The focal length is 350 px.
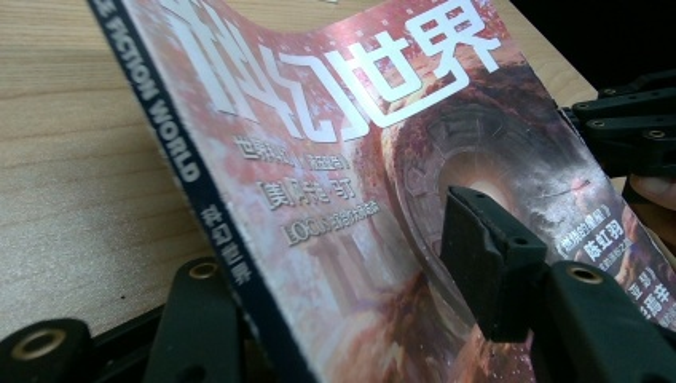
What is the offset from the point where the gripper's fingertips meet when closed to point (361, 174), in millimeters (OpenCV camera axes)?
(-1, -14, 12)

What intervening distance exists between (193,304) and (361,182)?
7.5 cm

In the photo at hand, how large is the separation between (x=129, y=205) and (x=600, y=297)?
4.25 inches

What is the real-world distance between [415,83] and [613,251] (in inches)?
4.37

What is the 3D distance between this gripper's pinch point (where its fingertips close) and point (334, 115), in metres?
0.043

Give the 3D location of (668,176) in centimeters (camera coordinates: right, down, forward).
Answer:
(15.5, -0.8, 16.2)

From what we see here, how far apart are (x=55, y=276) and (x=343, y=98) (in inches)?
4.21

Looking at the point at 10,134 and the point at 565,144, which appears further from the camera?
the point at 565,144

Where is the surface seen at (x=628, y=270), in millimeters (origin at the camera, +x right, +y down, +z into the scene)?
(124, 33, 146)

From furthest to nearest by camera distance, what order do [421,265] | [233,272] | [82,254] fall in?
[421,265], [82,254], [233,272]

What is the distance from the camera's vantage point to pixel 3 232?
0.078m

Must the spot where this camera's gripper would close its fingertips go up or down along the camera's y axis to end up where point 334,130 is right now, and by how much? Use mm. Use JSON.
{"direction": "up", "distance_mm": 30}

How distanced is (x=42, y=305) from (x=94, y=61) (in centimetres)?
7.8

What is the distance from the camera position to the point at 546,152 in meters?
0.155

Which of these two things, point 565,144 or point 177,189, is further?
point 565,144

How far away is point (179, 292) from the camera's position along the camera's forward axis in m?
0.064

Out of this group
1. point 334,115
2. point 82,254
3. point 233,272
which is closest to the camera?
point 233,272

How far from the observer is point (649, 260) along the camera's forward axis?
0.150 meters

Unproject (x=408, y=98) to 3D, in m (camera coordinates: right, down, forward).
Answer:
(0.030, -0.041, 0.149)

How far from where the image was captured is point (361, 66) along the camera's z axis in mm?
149

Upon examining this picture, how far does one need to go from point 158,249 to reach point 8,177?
3.8cm

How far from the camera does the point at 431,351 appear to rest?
0.105m

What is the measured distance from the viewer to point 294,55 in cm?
13.7

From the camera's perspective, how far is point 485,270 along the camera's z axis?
0.077 metres

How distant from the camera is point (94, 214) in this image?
0.289 ft

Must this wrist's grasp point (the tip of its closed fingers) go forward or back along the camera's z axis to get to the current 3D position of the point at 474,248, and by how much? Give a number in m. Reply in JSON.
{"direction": "back", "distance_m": 0.032}

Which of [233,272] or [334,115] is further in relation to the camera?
[334,115]
